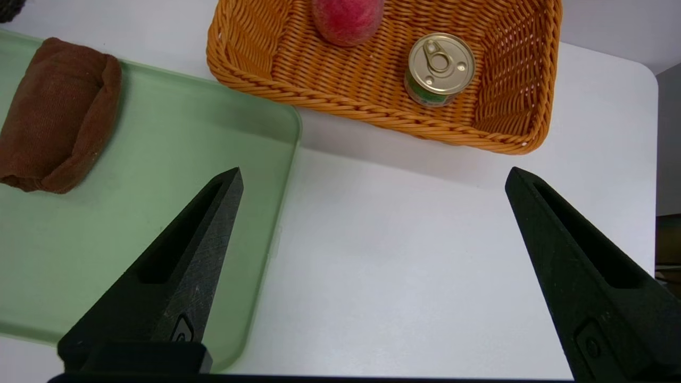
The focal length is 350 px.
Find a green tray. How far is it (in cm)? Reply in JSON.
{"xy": [197, 129], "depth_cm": 34.9}
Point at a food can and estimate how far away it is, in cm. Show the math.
Position in the image: (440, 71)
Opposite edges: (432, 106), (448, 34)
Apparent size = √((448 - 432)² + (106 - 34)²) = 74 px
Physical size ≈ 7.3 cm
Depth = focal length × physical size / apparent size = 350 × 7.3 / 74 = 34.5 cm
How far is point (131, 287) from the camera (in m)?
0.070
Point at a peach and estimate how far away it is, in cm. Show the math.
Position in the image: (346, 17)
Opposite edges: (315, 23), (380, 23)
Apparent size = 380 - 315 = 65 px
Physical size ≈ 6.3 cm
Depth = focal length × physical size / apparent size = 350 × 6.3 / 65 = 33.9 cm
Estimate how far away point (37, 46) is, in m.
0.348
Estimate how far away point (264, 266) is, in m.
0.329
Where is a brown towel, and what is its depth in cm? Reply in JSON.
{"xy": [57, 128], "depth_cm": 27.9}
